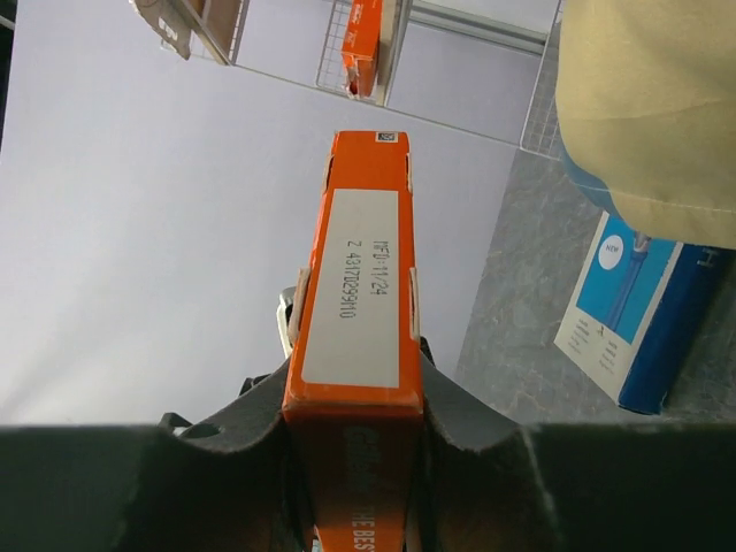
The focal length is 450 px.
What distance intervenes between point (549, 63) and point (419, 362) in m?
0.781

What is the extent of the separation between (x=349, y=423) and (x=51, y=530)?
48 mm

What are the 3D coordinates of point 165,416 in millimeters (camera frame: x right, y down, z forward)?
(-261, 181, 579)

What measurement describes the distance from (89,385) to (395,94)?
85.1cm

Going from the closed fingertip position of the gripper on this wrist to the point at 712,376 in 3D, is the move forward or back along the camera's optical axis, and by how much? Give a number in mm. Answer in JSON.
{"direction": "forward", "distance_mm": 129}

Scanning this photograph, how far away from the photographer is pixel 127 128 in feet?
2.757

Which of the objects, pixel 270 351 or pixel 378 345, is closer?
pixel 378 345

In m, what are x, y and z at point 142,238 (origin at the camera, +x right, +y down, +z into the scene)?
(-0.438, -0.075, 0.874)

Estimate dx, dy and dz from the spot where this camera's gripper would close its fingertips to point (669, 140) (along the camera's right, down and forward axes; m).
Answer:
(0.104, -0.066, 0.000)

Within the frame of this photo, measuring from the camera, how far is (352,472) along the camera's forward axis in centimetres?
8.3

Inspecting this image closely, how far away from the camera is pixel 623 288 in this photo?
13.27 inches

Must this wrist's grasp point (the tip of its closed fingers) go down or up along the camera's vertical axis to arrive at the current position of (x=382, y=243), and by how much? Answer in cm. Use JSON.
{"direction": "up", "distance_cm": 2.8}

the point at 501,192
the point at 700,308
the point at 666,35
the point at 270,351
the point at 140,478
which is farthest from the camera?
the point at 270,351

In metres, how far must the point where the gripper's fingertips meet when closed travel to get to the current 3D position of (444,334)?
0.773

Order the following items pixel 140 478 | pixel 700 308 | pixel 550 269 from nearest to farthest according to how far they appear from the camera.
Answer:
1. pixel 140 478
2. pixel 700 308
3. pixel 550 269

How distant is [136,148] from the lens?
0.847 meters

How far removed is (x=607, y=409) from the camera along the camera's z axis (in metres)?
0.371

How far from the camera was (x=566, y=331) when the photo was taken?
15.72 inches

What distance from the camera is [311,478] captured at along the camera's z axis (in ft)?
0.278

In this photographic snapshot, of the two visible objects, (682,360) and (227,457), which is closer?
(227,457)

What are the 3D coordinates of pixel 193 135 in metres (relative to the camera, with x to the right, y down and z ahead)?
(-0.324, -0.267, 0.842)

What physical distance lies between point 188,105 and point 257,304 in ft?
1.301

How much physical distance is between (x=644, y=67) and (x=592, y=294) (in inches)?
10.56

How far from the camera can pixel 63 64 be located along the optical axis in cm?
82.2

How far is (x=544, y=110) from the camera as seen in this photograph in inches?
26.84

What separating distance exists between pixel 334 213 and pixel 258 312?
0.826 metres

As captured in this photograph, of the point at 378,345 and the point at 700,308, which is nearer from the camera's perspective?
the point at 378,345
